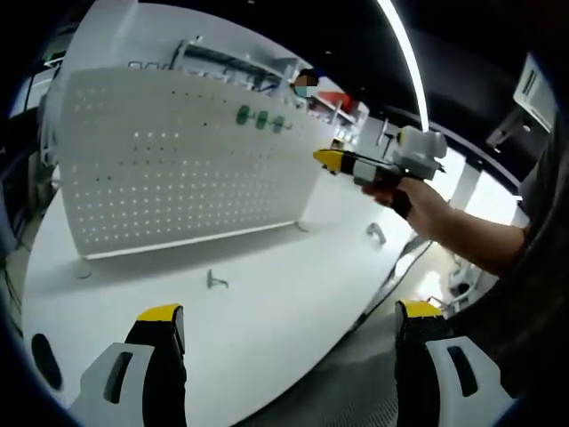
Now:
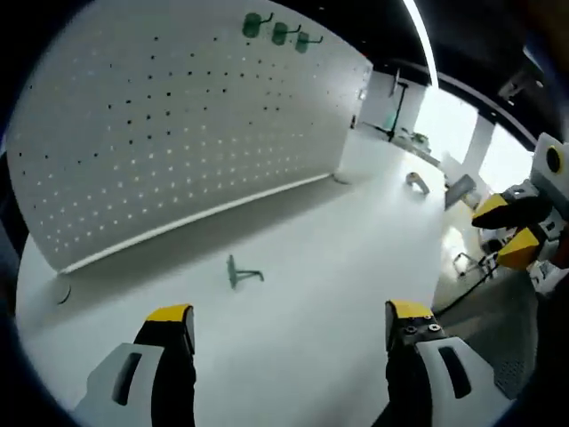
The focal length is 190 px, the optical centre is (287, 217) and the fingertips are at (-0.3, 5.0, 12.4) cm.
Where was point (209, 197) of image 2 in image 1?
[200, 229]
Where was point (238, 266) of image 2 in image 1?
[214, 276]
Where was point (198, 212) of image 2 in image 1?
[191, 237]
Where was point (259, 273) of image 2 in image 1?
[226, 283]
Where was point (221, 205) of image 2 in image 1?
[208, 236]
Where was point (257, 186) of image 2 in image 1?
[236, 224]
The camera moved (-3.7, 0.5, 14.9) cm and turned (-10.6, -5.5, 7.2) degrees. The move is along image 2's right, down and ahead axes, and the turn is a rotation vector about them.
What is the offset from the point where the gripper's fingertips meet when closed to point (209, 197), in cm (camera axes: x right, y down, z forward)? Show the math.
Match in image 1: (200, 229)
Lens distortion: too large to triangulate
Depth by eye ~ 29.5 cm
Right of the camera ~ -12.9 cm
Down from the camera ~ -3.4 cm
From the fingertips = (right, down, depth) - fingertips = (-12.9, -3.4, 29.5) - (-0.3, 5.0, 12.4) = (-12.6, -8.4, 17.1) cm
Between the fingers? no
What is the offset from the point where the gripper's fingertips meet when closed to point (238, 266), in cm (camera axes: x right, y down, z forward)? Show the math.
Match in image 1: (214, 276)
Lens distortion: too large to triangulate
Depth by eye ~ 24.2 cm
Right of the camera ~ -6.5 cm
Down from the camera ~ 6.5 cm
From the fingertips = (right, down, depth) - fingertips = (-6.5, 6.5, 24.2) - (-0.3, 5.0, 12.4) = (-6.2, 1.5, 11.8) cm
Between the fingers? no
